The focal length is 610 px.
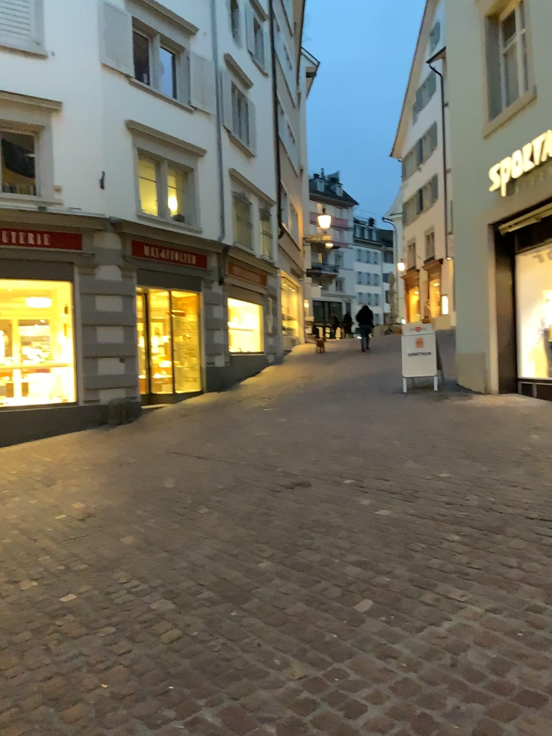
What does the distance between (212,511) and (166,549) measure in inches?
27.5

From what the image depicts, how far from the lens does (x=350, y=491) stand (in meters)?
4.47

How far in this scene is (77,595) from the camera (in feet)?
10.8

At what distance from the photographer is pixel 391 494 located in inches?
168

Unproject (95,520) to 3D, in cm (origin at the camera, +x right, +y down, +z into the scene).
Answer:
(-139, 124, 471)

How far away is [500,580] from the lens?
9.12 ft

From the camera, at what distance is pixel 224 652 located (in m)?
2.49

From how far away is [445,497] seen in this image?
160 inches

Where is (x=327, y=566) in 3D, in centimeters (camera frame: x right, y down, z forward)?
(28, 108, 321)

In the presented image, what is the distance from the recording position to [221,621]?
2770 millimetres

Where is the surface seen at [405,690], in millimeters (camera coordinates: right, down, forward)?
(444, 1123, 2076)

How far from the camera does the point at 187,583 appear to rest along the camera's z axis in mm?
3240

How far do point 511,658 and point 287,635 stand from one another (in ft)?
2.90

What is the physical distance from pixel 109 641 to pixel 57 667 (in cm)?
24

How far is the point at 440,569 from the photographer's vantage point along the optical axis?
2.98m
